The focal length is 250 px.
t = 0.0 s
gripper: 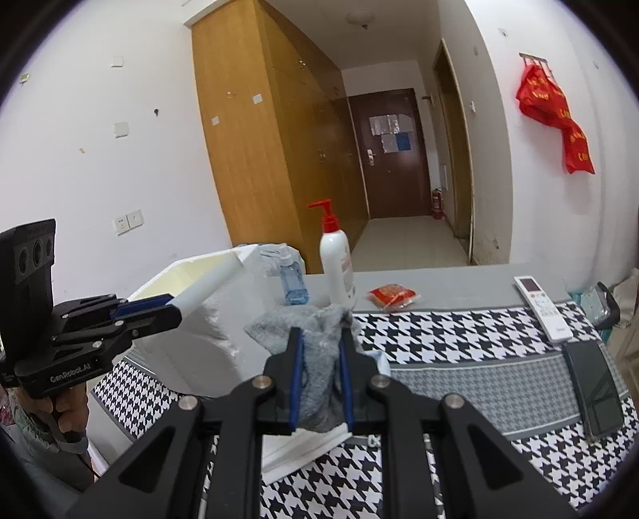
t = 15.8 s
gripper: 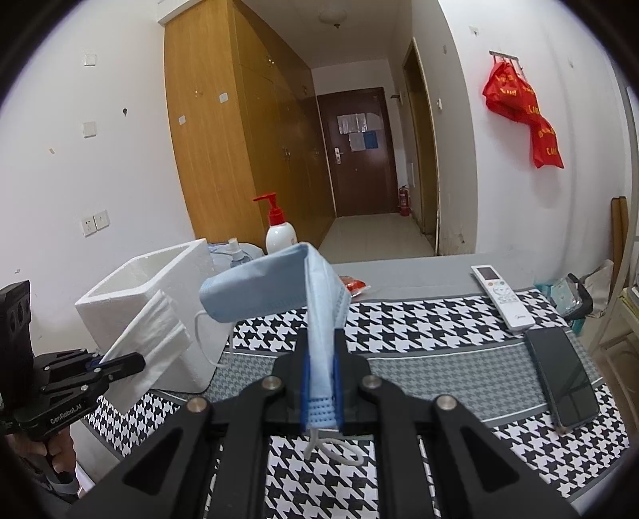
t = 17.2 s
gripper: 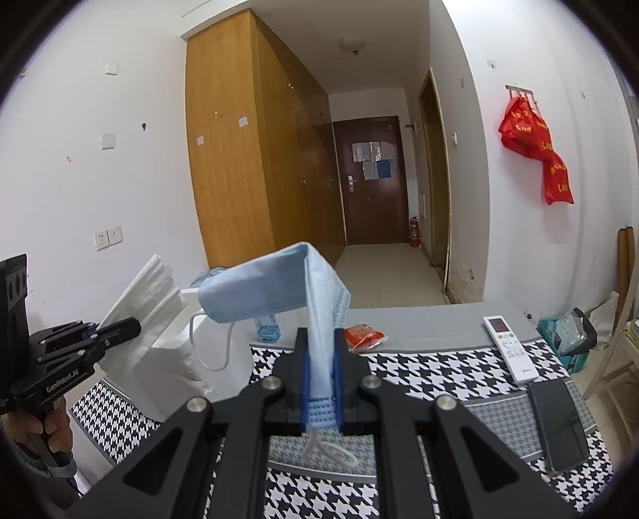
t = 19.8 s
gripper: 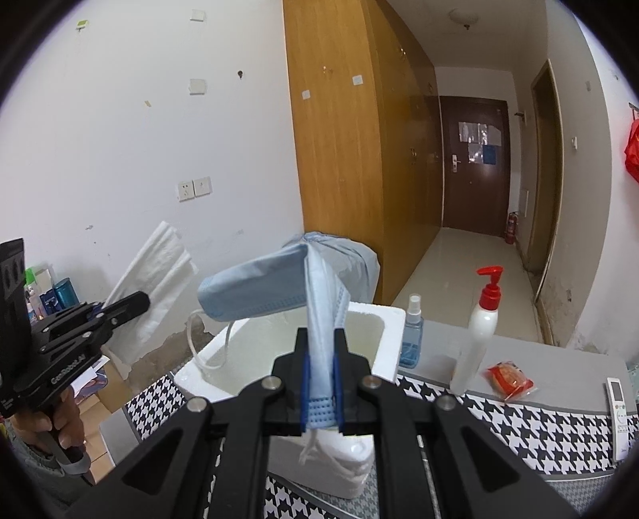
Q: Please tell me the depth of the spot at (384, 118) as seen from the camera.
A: 114.5 centimetres
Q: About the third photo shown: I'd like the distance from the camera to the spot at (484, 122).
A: 85.8 centimetres
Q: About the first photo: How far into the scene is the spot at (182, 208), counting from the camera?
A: 131.5 centimetres
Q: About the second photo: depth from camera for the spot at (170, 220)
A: 138.5 centimetres
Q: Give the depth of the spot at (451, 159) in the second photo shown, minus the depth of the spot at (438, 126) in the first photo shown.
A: -114.0 centimetres
